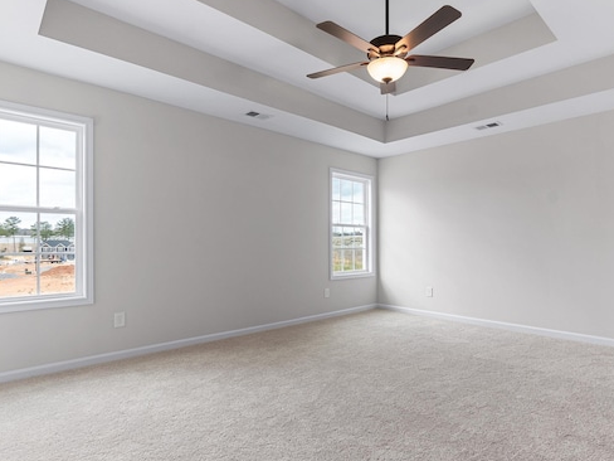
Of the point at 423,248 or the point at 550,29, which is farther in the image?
the point at 423,248

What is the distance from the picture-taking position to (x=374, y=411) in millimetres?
2561

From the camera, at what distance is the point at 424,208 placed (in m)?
5.73

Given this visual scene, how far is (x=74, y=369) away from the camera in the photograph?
11.5 feet

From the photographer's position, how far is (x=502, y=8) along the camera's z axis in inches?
126

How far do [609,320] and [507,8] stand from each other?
3.32 m

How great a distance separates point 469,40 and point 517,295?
9.87 ft

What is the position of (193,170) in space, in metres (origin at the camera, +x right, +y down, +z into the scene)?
(-1.23, -0.65, 4.34)

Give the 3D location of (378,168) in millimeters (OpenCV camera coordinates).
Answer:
(1193, -1032, 6429)

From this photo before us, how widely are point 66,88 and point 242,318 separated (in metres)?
2.89

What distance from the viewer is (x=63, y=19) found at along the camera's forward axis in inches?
115

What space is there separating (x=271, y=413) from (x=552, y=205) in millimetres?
3943

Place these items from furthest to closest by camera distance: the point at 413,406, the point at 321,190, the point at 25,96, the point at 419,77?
1. the point at 321,190
2. the point at 419,77
3. the point at 25,96
4. the point at 413,406

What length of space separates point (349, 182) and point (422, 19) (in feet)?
9.80

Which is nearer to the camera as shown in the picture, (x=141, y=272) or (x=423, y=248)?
(x=141, y=272)

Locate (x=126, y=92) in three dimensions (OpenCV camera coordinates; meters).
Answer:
(-1.73, -1.32, 3.88)

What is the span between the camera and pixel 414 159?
232 inches

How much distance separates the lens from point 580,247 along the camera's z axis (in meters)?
4.21

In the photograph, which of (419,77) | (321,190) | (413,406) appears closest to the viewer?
(413,406)

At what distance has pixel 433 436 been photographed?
2211mm

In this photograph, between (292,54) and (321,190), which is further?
(321,190)

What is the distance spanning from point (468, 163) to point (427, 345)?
8.50 feet

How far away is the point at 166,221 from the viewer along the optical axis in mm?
4139
